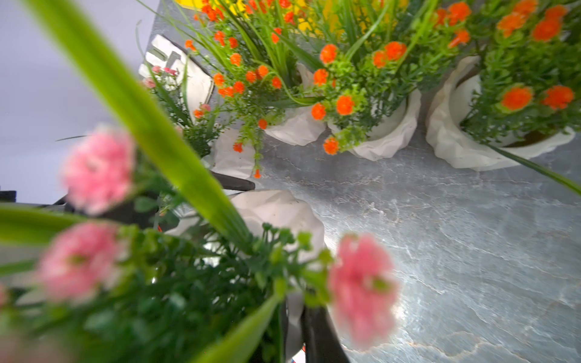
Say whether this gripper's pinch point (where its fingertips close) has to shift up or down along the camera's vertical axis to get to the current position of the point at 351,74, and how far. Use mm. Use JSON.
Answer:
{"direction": "up", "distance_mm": 110}

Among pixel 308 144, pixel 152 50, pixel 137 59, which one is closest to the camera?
pixel 308 144

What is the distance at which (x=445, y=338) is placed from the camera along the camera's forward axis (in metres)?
0.218

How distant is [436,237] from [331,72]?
212mm

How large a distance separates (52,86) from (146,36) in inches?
9.04

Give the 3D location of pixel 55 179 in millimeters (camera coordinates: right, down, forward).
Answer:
(-629, 8, 540)

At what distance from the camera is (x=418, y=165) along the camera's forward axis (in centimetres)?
23.8

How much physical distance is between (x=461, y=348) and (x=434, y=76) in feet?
0.842

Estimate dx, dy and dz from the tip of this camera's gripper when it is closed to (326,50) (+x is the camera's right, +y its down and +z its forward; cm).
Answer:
(1.7, -11.1, 0.9)

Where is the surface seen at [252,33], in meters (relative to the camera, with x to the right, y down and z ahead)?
(-0.033, -0.110, 0.168)

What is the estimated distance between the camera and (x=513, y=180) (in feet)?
0.659

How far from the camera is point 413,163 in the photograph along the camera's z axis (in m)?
0.240

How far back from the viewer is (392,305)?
0.245 metres

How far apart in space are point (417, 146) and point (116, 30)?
676 millimetres

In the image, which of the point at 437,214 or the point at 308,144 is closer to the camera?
the point at 437,214

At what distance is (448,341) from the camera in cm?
21.7

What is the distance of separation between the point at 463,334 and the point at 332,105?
0.264 m

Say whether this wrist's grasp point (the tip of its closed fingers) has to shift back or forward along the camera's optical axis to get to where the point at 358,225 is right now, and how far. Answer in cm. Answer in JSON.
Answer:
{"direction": "forward", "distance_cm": 16.9}

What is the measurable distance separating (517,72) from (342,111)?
0.296 ft

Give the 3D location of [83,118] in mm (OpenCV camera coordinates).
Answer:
(-530, -138, 517)

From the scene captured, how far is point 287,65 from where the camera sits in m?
0.175

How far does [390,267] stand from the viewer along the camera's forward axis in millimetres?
246

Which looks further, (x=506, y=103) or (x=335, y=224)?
(x=335, y=224)

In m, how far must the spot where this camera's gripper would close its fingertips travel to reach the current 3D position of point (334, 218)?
0.193

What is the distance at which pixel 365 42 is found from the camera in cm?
12.1

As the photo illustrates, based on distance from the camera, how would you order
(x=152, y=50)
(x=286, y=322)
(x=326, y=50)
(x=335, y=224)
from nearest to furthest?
(x=286, y=322) → (x=326, y=50) → (x=335, y=224) → (x=152, y=50)

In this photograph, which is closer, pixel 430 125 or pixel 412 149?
pixel 430 125
